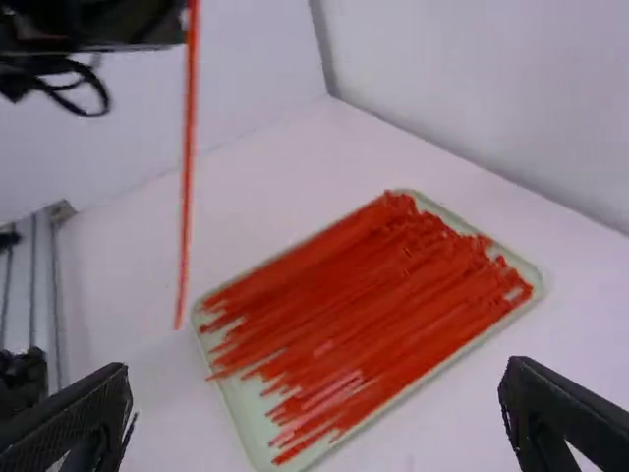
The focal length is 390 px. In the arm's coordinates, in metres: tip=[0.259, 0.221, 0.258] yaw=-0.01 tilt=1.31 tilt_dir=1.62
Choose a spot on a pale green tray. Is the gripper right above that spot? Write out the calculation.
Pale green tray: pixel (232, 392)
Spot straight below the gripper: below the picture
Offset right in the picture ≈ -0.153 m
Offset up in the picture ≈ 0.154 m
Picture right, in the arm's axes = (cos(yaw), sin(yaw)) = (cos(-0.01), sin(-0.01)) = (1.000, -0.010)
Picture up, in the arm's axes = (-sin(yaw), cos(yaw)) = (0.010, 1.000)
Move = offset right × picture right + offset up × picture up = -0.153 × (1.000, -0.010) + 0.154 × (0.010, 1.000) = (-0.151, 0.156) m
Target = tip + move = (0.259, 0.221) + (-0.151, 0.156) = (0.108, 0.377) m
Distance to move = √((-0.151)² + 0.156²) = 0.217 m
Lined up (within 0.02 m)? 0.217 ≥ 0.02, so no
